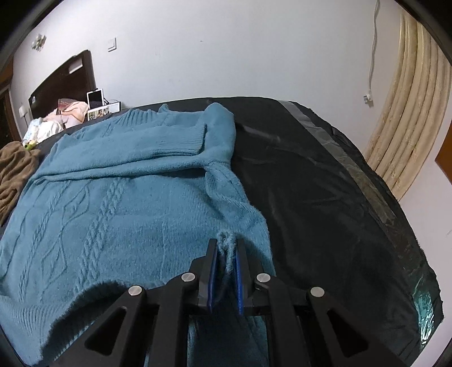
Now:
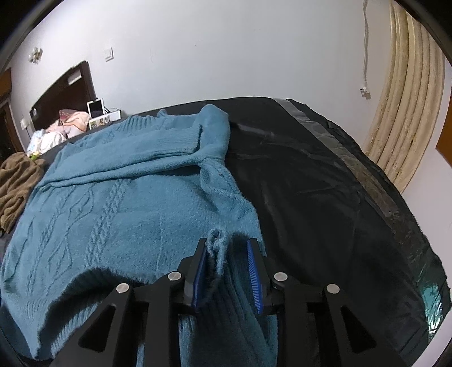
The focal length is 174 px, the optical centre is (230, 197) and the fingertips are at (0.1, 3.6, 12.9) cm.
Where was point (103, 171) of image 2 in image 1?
[100, 168]
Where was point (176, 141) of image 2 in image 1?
[180, 140]
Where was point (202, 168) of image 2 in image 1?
[208, 172]
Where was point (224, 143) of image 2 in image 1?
[230, 145]
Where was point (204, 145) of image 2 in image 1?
[210, 147]
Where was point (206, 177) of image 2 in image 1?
[212, 183]
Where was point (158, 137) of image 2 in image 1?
[160, 134]
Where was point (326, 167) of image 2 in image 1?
[332, 177]
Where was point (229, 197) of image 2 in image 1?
[238, 206]
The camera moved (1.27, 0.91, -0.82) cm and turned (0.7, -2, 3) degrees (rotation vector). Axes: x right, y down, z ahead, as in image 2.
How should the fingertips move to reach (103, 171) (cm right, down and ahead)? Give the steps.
Match in image 1: (100, 168)
Lens distortion: too large to triangulate
Estimated depth: about 21.3 cm
Right of the camera: about -19.5 cm
Down from the camera: about -4.0 cm
From the fingertips = (right, down, depth) - fingertips = (-19.5, -4.0, 21.3) - (0.1, 3.6, 12.9) = (-19.6, -7.6, 8.4) cm
Is that point where the fingertips would close? no
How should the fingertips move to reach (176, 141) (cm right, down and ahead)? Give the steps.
Match in image 1: (180, 140)
Lens distortion: small
With the camera's turn undone = (180, 140) rotated by (-0.7, 2, -3) degrees = (184, 145)
Shift in x = 184 - 176 = 8 px, too small to triangulate
Estimated depth: about 24.3 cm
Right of the camera: about -8.0 cm
Down from the camera: about -8.5 cm
From the fingertips = (right, down, depth) - fingertips = (-8.0, -8.5, 24.3) - (0.1, 3.6, 12.9) = (-8.1, -12.1, 11.4) cm
Is that point where the fingertips would close? no
